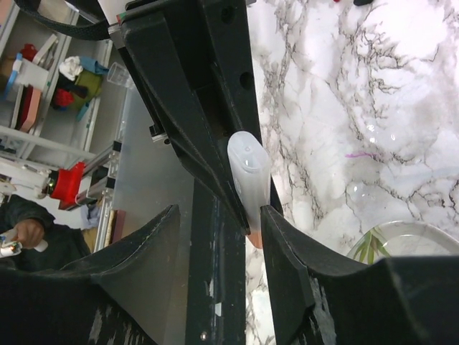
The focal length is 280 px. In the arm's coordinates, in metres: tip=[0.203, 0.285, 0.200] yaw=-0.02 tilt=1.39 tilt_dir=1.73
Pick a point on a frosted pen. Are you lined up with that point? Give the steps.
Frosted pen: pixel (249, 159)
Spot straight below the gripper: (236, 216)
Offset right in the picture: about 0.038 m
Offset up in the picture: about 0.010 m
Picture right, in the arm's axes = (cos(yaw), sin(yaw)) = (cos(-0.02), sin(-0.02)) = (1.000, -0.020)
Picture up, in the arm's axes = (-sin(yaw), cos(yaw)) = (0.020, 1.000)
Move = offset right * picture right + offset up * picture up = 0.038 * (1.000, -0.020) + 0.010 * (0.020, 1.000) = (0.038, 0.009) m
Target = tip + move = (0.203, 0.285) + (0.038, 0.009) = (0.241, 0.294) m
Length of the move = sqrt(0.038^2 + 0.009^2) = 0.039 m
Lined up (within 0.02 m)? 0.039 >= 0.02, so no
